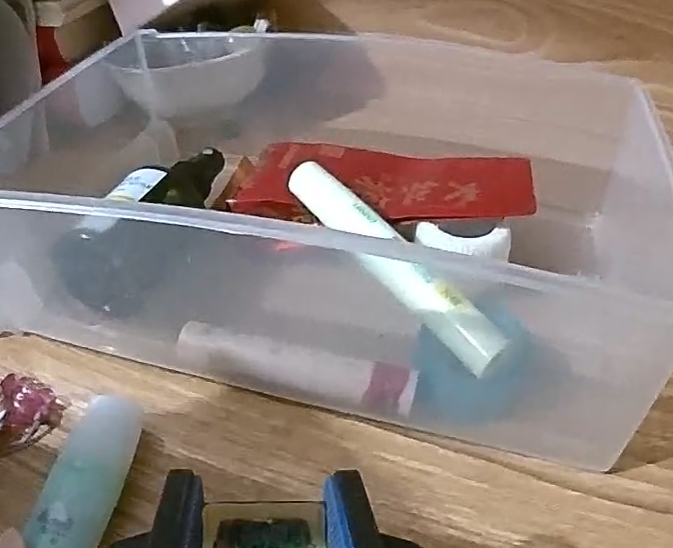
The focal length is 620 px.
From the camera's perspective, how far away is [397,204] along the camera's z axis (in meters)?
0.246

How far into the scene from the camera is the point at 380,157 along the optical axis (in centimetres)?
27.5

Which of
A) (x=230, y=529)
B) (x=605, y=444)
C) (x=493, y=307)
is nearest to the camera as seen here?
(x=230, y=529)

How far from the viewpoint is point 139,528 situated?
16.8cm

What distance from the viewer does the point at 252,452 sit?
0.626 ft

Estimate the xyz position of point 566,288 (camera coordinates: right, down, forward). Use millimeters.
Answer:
(55, 2, 139)

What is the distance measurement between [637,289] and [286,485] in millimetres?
139

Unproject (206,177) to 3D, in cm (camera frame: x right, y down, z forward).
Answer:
(-5.6, -4.3, 26.6)

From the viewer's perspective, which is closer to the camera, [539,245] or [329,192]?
[329,192]

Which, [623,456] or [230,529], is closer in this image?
[230,529]

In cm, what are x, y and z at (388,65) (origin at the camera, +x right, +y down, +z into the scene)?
(2.6, -9.6, 27.5)

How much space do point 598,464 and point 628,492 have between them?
1.5 centimetres

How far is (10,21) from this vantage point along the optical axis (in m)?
0.306

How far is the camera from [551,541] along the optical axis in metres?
0.163

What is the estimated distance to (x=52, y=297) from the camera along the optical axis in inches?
8.13

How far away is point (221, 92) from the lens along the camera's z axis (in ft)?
1.020

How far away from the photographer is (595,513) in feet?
0.556

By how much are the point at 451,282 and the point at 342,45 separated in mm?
167

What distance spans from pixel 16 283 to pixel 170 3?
0.646 ft

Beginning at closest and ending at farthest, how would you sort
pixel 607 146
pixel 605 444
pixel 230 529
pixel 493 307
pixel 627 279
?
pixel 230 529, pixel 493 307, pixel 605 444, pixel 627 279, pixel 607 146

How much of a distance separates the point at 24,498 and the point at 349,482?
12.7 cm

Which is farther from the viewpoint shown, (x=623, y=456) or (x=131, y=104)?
(x=131, y=104)
